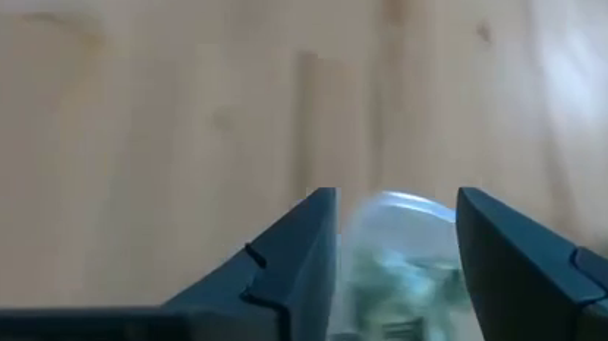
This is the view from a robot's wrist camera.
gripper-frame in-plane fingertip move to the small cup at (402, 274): right 0.7 centimetres, down 7.5 centimetres
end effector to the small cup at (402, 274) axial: 7.7 centimetres
